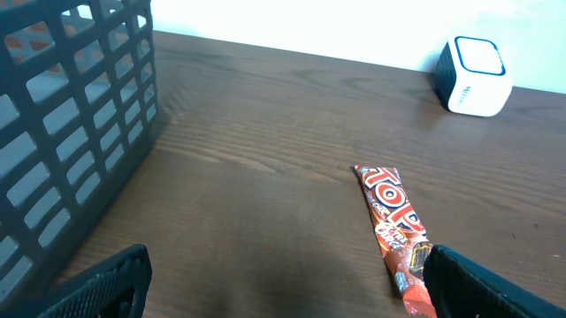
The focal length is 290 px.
Query: Left or right of the claw is the red-orange snack packet?
Result: right
